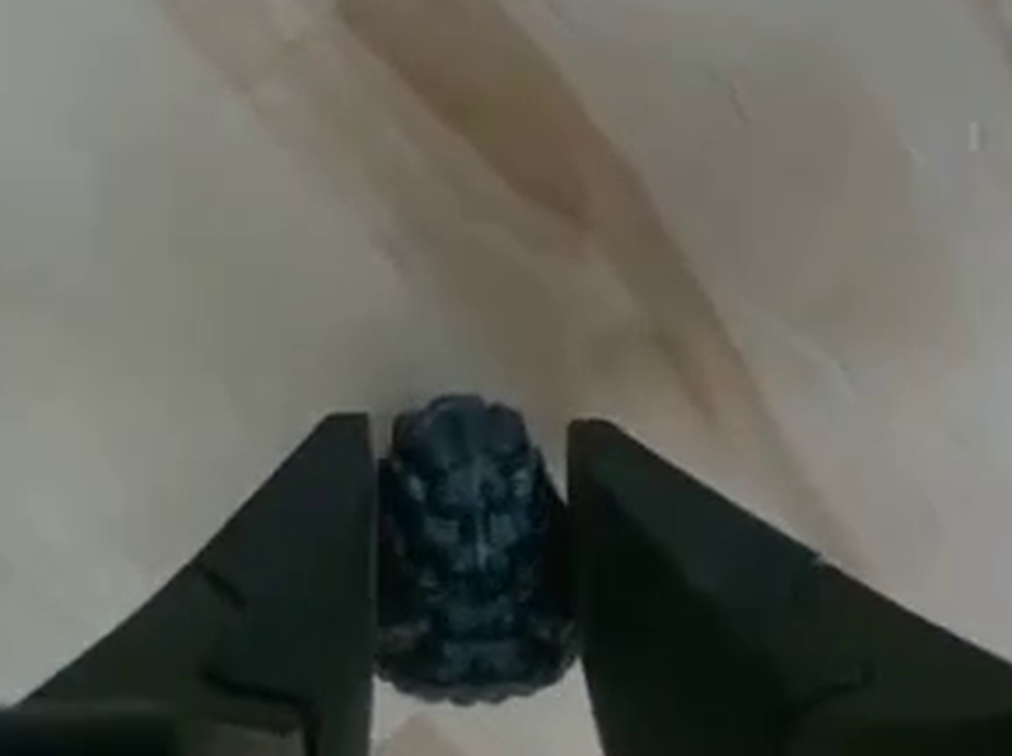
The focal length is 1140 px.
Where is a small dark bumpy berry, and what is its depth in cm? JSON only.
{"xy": [474, 523], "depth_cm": 10.0}
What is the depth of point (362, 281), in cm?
11.2
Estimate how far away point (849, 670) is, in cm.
6.1
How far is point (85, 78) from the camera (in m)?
0.106
